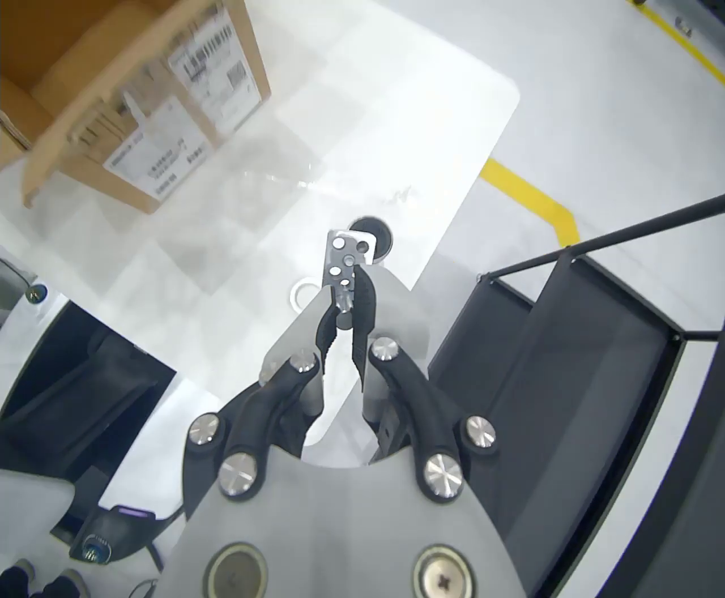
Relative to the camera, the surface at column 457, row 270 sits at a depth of 99.3 cm.
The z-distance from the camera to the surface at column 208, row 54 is 24.7 cm.
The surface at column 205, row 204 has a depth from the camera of 35.0 cm.
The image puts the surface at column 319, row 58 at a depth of 36.9 cm.
